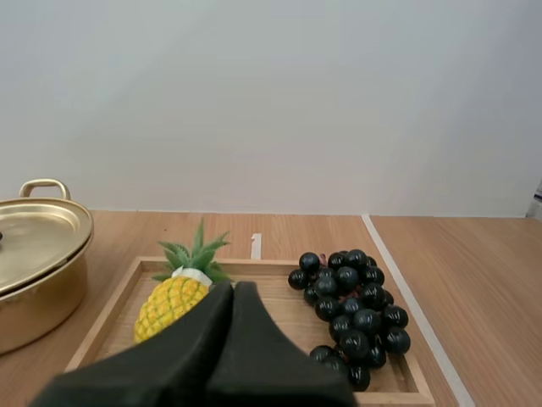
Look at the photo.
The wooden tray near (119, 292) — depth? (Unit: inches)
around 12.3 inches

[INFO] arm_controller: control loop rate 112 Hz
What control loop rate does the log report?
112 Hz

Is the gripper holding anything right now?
No, the dark gripper doesn't appear to be holding anything.

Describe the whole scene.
A shallow wooden tray sits on a wood-grain table, with a yellow toy pineapple on its left side and a bunch of black grapes on its right. A gold-coloured pot with a lid is partly visible at the left edge, and a plain pale wall is behind the table. The dark gripper reaches in from the bottom of the view.

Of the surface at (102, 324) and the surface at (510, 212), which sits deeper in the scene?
the surface at (510, 212)

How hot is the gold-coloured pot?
I can't tell the pot's temperature from a photo.

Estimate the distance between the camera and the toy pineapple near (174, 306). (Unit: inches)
around 9.4 inches

